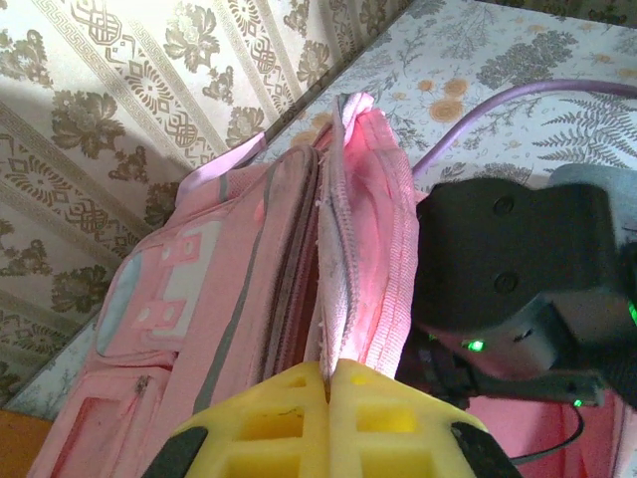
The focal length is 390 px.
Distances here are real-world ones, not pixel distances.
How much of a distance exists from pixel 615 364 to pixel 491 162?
333 mm

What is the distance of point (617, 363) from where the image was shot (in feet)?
0.411

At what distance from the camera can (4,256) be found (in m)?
0.376

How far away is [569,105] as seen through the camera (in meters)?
0.434

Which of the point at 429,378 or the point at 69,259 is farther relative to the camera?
the point at 69,259

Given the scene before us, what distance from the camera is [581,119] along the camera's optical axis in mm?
419

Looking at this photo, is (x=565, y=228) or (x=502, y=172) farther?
(x=502, y=172)

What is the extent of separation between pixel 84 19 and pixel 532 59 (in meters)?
0.496

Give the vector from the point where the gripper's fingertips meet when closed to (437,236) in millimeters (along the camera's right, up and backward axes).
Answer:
(38, 35, -41)

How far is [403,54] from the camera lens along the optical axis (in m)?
0.550

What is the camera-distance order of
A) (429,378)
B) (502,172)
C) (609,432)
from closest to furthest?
(429,378), (609,432), (502,172)

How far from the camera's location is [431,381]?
184 mm

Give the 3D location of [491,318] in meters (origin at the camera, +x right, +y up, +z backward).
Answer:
(0.049, -0.023, -0.111)

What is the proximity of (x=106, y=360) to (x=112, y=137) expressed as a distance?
0.222 meters

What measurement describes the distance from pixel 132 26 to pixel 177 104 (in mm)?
87

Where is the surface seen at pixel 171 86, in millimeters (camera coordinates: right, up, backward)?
(-163, 166, -417)

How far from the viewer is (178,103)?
1.417ft

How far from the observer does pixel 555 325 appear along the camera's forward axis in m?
0.120

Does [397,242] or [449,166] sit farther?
[449,166]

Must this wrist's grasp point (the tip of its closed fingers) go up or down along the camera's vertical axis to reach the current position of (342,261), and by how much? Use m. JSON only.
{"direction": "up", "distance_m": 0.029}

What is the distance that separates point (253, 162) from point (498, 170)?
302 mm

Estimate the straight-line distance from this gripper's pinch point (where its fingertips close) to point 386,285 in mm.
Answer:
30

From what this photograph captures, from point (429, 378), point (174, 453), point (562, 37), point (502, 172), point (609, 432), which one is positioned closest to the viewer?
point (174, 453)

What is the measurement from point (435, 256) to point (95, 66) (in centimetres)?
37.6

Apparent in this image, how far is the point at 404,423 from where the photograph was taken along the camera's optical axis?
71 millimetres

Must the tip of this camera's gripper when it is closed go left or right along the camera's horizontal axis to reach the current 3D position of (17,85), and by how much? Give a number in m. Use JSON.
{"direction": "left", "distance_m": 0.258}

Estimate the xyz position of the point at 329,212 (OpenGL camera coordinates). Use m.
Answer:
(0.002, 0.007, -0.101)
